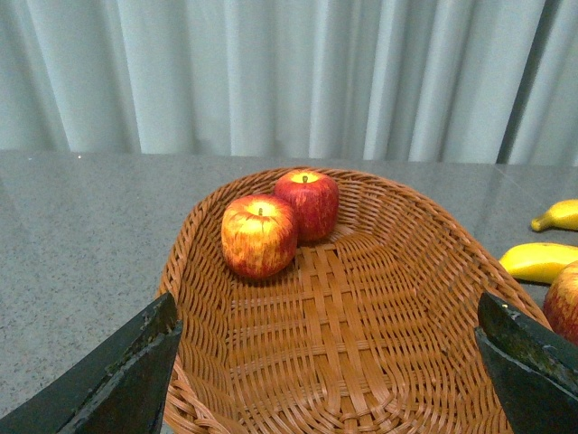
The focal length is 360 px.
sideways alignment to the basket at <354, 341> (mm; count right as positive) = 40
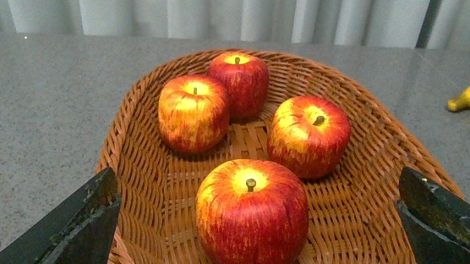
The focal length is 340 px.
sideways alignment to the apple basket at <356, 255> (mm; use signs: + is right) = 86
